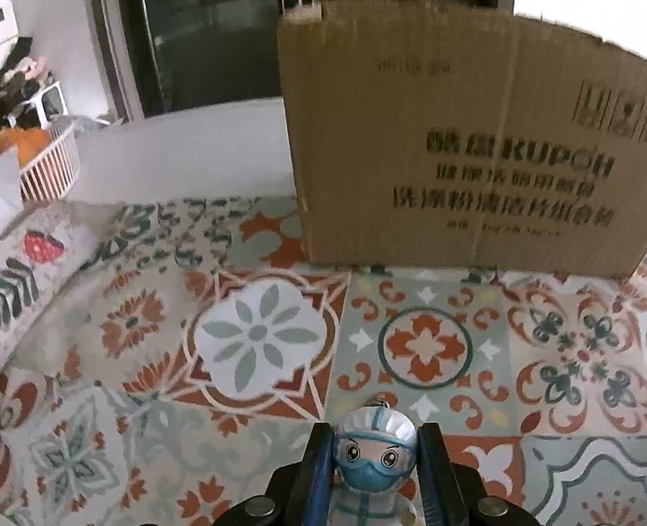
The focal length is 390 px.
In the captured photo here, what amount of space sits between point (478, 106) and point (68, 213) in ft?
0.994

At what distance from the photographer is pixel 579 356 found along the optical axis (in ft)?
0.574

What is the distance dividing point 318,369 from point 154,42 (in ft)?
5.751

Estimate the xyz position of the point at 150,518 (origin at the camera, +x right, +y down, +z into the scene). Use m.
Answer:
(-0.085, 0.111, 0.137)

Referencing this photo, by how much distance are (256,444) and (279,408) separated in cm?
2.1

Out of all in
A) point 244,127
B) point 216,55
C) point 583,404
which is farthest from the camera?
point 216,55

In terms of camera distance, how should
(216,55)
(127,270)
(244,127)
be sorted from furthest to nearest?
(216,55) → (244,127) → (127,270)

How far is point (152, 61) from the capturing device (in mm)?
1422

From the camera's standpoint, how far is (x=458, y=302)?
214mm

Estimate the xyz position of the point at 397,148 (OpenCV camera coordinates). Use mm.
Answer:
(35, -57, 182)

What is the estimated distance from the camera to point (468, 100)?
0.518 feet

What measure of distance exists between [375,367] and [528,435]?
0.083 meters

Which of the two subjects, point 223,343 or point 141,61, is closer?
point 223,343

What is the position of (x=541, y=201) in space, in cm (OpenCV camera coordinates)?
(11.7, -3.9, 18.8)

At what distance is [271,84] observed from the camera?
1470 millimetres

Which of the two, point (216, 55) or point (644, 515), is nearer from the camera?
point (644, 515)

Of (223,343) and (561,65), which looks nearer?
(561,65)

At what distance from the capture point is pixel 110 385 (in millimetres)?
196

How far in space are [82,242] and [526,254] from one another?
0.334m

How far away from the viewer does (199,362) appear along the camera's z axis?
20.1cm

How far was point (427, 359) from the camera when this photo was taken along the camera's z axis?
187mm

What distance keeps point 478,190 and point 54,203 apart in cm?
31.6

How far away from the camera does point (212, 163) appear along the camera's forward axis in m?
0.396
